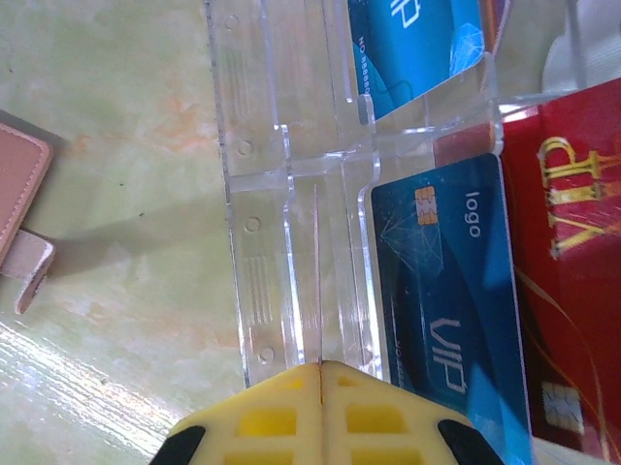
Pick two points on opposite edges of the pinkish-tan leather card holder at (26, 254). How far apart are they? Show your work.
Actual span: about 8.0 cm
Edge pixels: (27, 135), (27, 307)
Apparent span = 307 - 135 = 172 px
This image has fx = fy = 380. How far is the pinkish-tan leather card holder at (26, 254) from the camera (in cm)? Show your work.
Depth = focal length * actual span / apparent span = 380 * 8.0 / 172 = 17.7 cm
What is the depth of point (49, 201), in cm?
17.5
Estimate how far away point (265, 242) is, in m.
0.18
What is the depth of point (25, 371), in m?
0.17
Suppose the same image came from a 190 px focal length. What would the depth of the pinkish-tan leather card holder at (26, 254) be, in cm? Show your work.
Depth = focal length * actual span / apparent span = 190 * 8.0 / 172 = 8.8 cm
